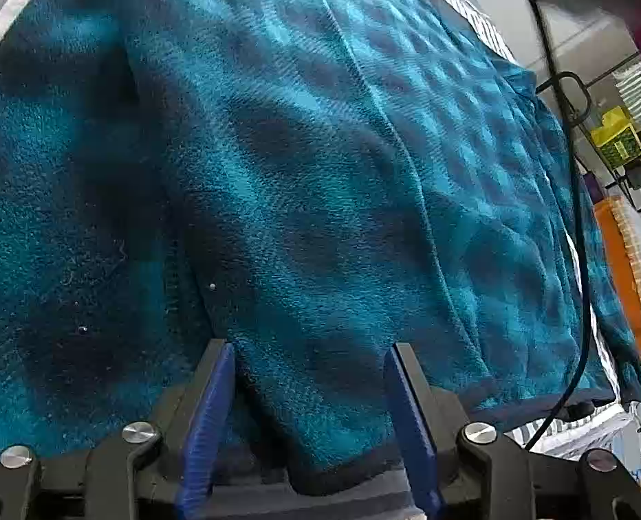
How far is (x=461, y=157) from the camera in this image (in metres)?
0.308

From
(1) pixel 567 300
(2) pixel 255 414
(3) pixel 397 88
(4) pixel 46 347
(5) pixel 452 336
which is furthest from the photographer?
(1) pixel 567 300

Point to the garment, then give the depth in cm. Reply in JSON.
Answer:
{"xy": [340, 141], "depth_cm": 20.5}

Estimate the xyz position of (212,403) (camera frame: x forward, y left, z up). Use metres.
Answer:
(0.090, 0.024, -0.033)

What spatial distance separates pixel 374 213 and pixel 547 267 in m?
0.253

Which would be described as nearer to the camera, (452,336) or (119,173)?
(119,173)

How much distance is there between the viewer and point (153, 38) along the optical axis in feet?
0.502

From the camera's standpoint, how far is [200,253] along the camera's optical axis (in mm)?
137

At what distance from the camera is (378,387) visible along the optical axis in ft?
0.520

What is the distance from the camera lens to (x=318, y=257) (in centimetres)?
17.0

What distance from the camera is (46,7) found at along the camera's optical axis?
128 millimetres

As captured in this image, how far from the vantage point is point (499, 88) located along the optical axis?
0.501 metres

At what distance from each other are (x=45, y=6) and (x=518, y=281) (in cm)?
34.4

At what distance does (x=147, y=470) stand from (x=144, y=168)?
10.8 centimetres

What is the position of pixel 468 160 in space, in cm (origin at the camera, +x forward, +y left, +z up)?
(31.8, -12.0, 7.9)

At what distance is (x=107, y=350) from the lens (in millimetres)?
111

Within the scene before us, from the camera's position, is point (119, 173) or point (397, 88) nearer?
point (119, 173)

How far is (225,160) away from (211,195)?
19 mm
